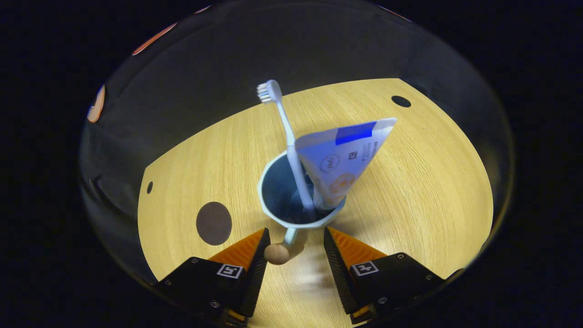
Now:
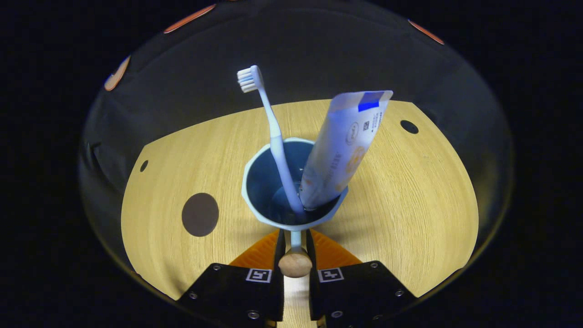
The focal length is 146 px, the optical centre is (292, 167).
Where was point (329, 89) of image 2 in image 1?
[315, 78]
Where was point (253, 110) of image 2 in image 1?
[245, 111]
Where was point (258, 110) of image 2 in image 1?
[249, 111]
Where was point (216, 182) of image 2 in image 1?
[222, 189]
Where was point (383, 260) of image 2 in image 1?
[404, 241]
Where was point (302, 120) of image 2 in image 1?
[294, 112]
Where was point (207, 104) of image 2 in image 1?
[197, 114]
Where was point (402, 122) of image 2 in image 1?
[393, 97]
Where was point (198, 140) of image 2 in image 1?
[196, 151]
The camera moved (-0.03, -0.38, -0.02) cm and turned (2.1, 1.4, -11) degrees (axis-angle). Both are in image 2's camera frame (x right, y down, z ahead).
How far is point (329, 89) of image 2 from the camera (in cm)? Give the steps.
In image 1: (315, 78)
Lens distortion: too large to triangulate
Depth ~ 30.2 cm
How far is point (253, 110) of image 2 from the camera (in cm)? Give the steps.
In image 1: (245, 111)
Lens distortion: too large to triangulate
Depth ~ 35.6 cm
